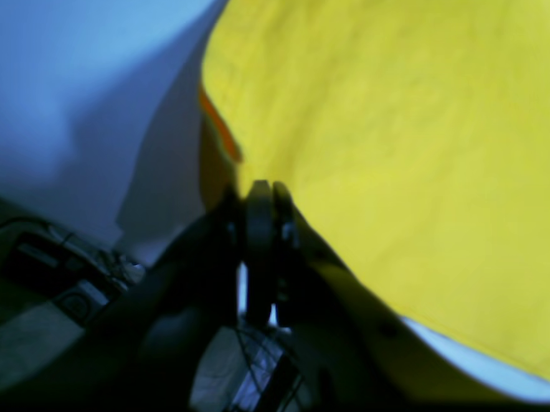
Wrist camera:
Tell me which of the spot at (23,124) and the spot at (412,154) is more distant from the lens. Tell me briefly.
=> the spot at (412,154)
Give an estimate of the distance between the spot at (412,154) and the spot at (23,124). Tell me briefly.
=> It comes to 16.6 cm.
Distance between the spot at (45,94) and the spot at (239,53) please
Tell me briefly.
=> My estimate is 8.1 cm.
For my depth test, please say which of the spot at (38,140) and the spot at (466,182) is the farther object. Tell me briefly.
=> Farther: the spot at (466,182)
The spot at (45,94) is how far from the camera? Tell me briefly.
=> Its depth is about 13.1 cm.
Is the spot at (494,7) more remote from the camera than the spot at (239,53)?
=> yes
